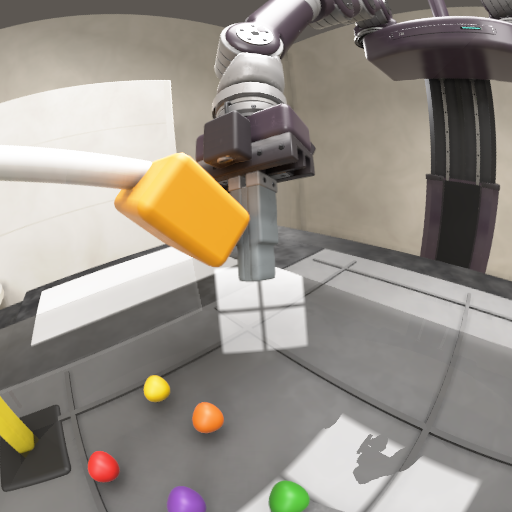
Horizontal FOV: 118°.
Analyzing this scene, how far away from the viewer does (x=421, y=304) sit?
11.31 inches

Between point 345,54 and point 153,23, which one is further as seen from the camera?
point 345,54

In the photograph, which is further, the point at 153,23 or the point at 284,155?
the point at 153,23

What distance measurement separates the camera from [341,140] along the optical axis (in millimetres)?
2491

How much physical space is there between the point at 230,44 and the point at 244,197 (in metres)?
0.15

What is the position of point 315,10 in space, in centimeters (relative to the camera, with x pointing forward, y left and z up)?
(21.8, -8.3, 34.2)

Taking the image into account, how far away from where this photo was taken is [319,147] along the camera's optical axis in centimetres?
274.3

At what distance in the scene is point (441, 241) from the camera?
0.63 meters

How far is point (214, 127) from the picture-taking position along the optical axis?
16.7cm

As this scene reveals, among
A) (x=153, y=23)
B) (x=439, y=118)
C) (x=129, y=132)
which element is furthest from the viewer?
(x=153, y=23)

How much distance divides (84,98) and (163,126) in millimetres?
510

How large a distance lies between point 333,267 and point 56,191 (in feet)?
4.34

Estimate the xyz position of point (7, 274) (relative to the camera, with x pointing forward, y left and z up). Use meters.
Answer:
(0.837, 1.303, -0.097)

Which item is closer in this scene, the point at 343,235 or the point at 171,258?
the point at 171,258

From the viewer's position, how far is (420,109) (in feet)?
5.58

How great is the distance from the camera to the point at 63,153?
0.358 feet

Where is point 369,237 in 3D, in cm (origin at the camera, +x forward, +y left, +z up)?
(262.4, -128.9, 21.0)

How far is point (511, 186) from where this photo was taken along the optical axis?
1266 millimetres

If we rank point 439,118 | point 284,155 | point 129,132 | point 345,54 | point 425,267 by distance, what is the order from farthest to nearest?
1. point 345,54
2. point 129,132
3. point 439,118
4. point 425,267
5. point 284,155

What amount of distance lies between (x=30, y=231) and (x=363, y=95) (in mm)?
3016

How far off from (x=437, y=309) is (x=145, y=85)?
63.56 inches

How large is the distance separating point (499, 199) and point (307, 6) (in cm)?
239.5

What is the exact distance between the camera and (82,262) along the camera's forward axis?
44.71 inches
